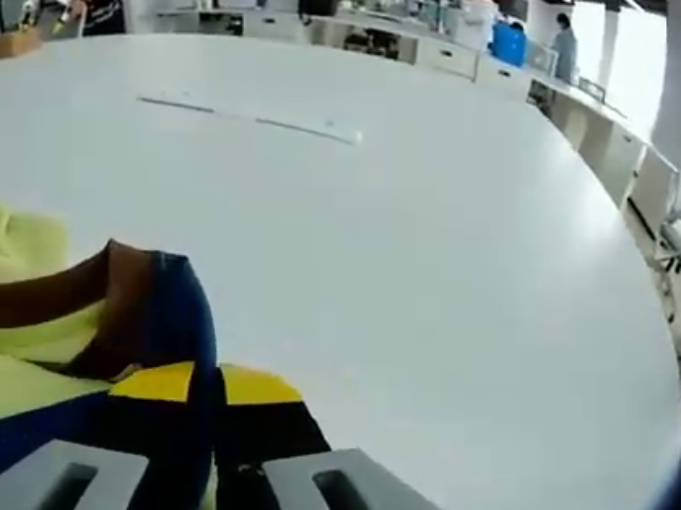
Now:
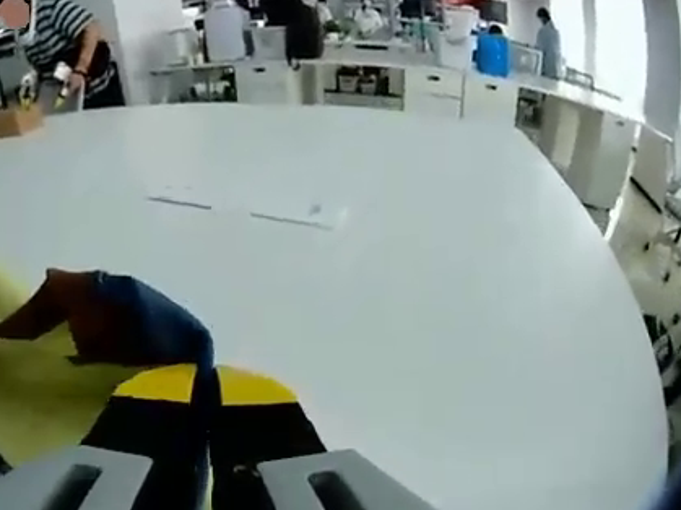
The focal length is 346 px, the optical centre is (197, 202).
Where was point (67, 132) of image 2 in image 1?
[65, 54]
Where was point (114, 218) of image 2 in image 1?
[102, 117]
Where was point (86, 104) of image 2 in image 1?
[87, 32]
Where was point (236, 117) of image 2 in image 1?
[244, 47]
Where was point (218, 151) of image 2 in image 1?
[223, 70]
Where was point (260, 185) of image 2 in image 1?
[268, 99]
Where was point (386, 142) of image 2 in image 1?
[401, 85]
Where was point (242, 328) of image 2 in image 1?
[244, 226]
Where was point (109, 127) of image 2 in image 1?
[109, 49]
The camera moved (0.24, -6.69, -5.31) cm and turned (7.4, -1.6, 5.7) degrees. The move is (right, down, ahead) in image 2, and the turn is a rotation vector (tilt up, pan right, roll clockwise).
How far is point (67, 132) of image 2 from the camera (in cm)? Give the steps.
Same point in image 1: (65, 54)
Lens distortion: too large to triangulate
Estimated depth ~ 108.6 cm
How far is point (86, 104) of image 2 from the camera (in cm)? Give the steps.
Same point in image 1: (87, 32)
Lens distortion: too large to triangulate
Estimated depth ~ 156.1 cm
